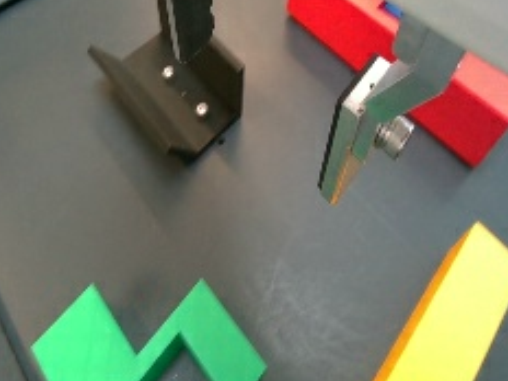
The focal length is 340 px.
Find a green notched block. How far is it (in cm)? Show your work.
Position in the image: (90, 366)
Edges: (45, 374), (264, 365)
Size in the image = √((264 - 45)² + (374 - 365)²) = 219 px
Physical size ≈ 13.4 cm
Distance from the camera = focal length × physical size / size in the image = 340 × 13.4 / 219 = 20.8 cm
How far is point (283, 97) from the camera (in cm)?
34.6
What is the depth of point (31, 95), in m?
0.34
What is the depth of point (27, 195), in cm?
29.0
